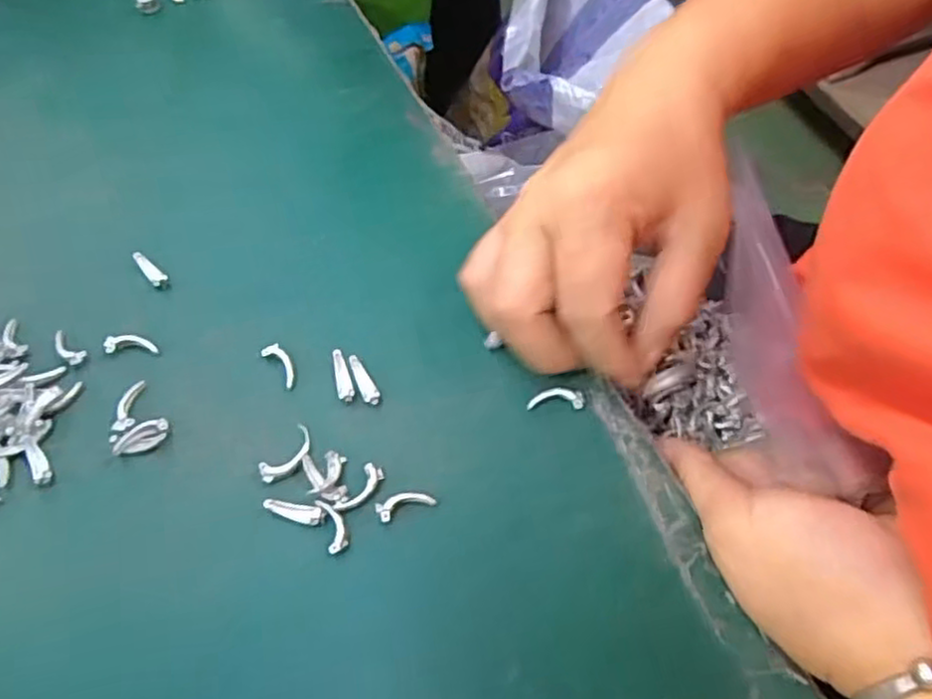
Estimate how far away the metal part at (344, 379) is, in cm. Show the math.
Edges: (335, 349), (349, 404)
Actual size ~ 2.2 cm
Apparent size = sqrt((349 - 335)**2 + (404 - 349)**2) = 57 px
Focal length ~ 700 px
Depth = focal length * actual size / apparent size = 700 * 2.2 / 57 = 27.0 cm
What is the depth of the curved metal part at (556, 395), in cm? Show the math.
Edges: (526, 403), (585, 403)
Actual size ~ 2.2 cm
Apparent size = 585 - 526 = 59 px
Depth = focal length * actual size / apparent size = 700 * 2.2 / 59 = 26.1 cm
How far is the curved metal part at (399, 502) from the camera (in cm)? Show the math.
Edges: (378, 517), (434, 497)
Actual size ~ 2.0 cm
Apparent size = sqrt((434 - 378)**2 + (517 - 497)**2) = 59 px
Depth = focal length * actual size / apparent size = 700 * 2.0 / 59 = 23.7 cm
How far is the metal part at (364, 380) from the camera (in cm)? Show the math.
Edges: (349, 355), (376, 405)
Actual size ~ 2.2 cm
Apparent size = sqrt((376 - 349)**2 + (405 - 355)**2) = 57 px
Depth = focal length * actual size / apparent size = 700 * 2.2 / 57 = 27.0 cm
